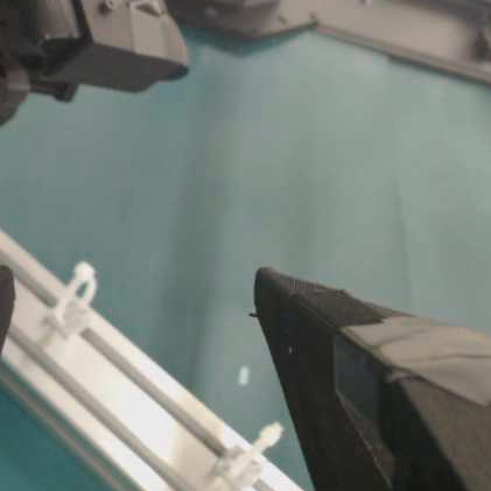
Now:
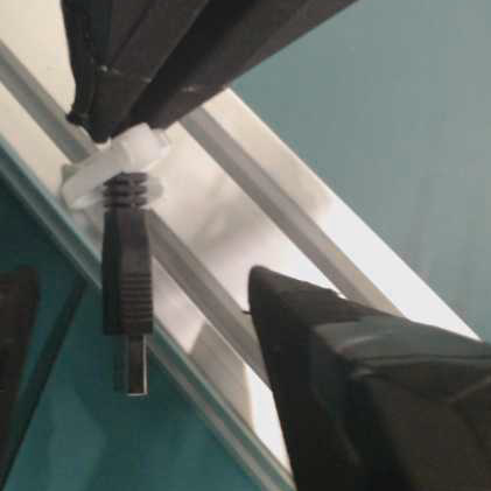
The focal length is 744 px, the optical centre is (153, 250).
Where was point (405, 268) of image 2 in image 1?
[32, 262]
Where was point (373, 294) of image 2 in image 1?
[19, 272]
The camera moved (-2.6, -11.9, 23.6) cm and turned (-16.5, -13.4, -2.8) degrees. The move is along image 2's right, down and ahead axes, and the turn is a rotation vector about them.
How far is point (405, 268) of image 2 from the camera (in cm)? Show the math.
Match in image 1: (32, 262)
Lens distortion: small
With the camera's turn undone = (32, 262) rotated by (16.5, 13.4, 2.8) degrees = (212, 41)
Disparity in y = 41 - 268 = -227 px
Pixels from centre = 41 - 250 = -209 px
Depth = (focal length * move down - pixels from centre * move ahead) / disparity = (744 * (-11.9) - (-209) * 23.6) / (-227) = (-8853.6 - (-4932.4)) / (-227) = -3921.2 / (-227) = 17.3 cm
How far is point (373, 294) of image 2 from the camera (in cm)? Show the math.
Match in image 1: (19, 272)
Lens distortion: small
With the camera's turn undone = (19, 272) rotated by (16.5, 13.4, 2.8) degrees = (199, 51)
Disparity in y = 51 - 294 = -243 px
Pixels from centre = 51 - 250 = -199 px
Depth = (focal length * move down - pixels from centre * move ahead) / disparity = (744 * (-11.9) - (-199) * 23.6) / (-243) = (-8853.6 - (-4696.4)) / (-243) = -4157.2 / (-243) = 17.1 cm
